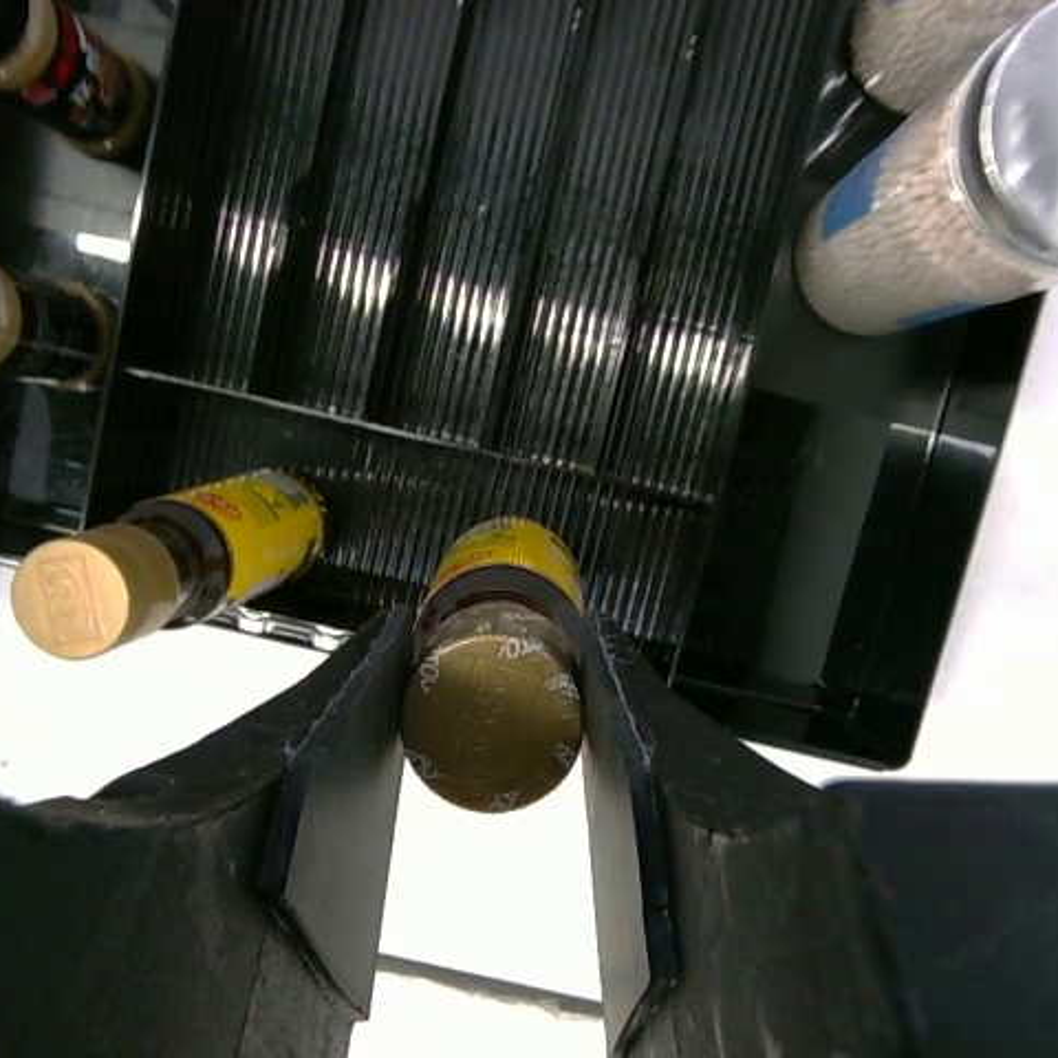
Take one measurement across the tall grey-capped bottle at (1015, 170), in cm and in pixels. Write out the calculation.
Real size ~ 5.4 cm
Edge pixels: (978, 56), (1052, 284)
Size in pixels = sqrt((1052 - 978)**2 + (284 - 56)**2) = 240 px
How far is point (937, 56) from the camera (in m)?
0.268
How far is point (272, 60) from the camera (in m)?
0.317
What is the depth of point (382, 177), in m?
0.322
